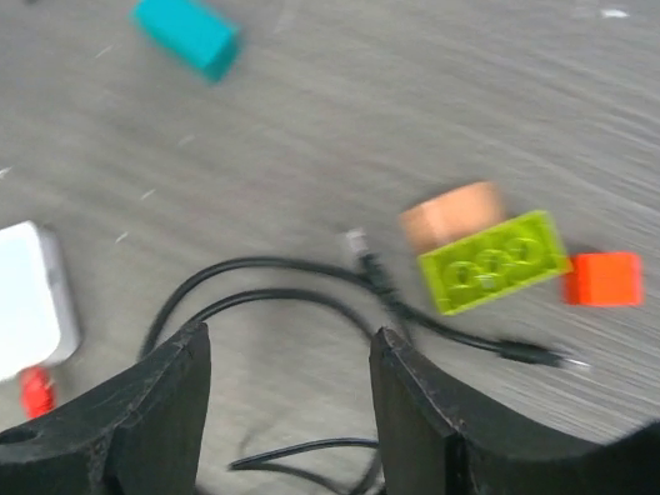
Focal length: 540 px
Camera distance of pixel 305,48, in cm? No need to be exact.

about 30 centimeters

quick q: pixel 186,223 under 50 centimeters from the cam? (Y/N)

Y

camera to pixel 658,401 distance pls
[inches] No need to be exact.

about 11 inches

